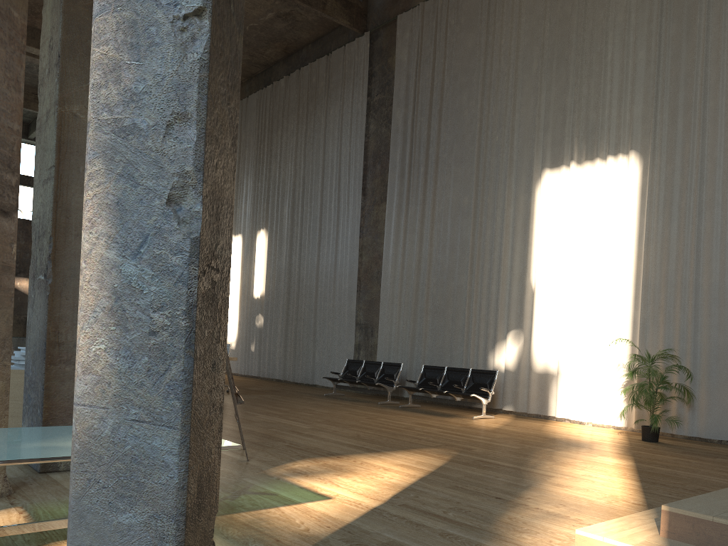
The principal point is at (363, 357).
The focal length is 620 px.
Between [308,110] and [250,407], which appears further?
[308,110]

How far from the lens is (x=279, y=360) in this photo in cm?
1747

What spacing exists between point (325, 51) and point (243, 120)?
4.06 metres

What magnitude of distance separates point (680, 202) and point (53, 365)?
8.74 m

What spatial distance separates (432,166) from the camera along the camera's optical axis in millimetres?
13168

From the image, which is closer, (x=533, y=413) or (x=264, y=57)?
(x=533, y=413)

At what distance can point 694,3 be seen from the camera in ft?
30.3

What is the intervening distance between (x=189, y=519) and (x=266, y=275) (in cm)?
1679

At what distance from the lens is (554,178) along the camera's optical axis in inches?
431

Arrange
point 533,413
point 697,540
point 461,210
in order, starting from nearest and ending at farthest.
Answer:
point 697,540 → point 533,413 → point 461,210

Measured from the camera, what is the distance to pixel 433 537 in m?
3.67

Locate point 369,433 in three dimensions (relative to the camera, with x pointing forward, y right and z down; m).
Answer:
(8.02, 0.07, 0.97)

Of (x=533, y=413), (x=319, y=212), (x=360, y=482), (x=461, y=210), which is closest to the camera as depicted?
(x=360, y=482)

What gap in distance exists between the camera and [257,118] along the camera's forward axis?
1881cm

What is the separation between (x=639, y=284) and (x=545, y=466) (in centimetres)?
482

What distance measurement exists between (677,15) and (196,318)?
1060cm

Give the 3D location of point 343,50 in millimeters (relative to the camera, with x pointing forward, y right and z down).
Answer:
(15738, -510, -7743)

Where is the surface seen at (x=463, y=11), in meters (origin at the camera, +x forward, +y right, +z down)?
(12.70, 2.02, -7.03)

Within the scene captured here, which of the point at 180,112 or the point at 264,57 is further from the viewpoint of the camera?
the point at 264,57

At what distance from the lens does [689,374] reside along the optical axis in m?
9.11

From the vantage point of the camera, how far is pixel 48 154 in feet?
15.8

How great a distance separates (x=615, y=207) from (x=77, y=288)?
8379mm

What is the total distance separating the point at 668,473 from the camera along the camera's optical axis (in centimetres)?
629
